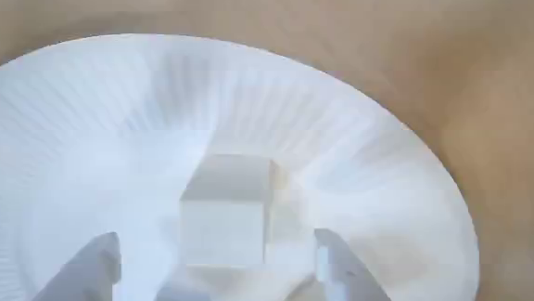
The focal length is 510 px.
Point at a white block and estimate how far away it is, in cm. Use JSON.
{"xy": [224, 202], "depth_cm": 12.1}
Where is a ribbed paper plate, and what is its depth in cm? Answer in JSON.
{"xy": [88, 133], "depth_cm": 13.4}
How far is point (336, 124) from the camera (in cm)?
13.1
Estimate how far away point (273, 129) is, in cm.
13.5
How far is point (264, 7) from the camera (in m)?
0.128
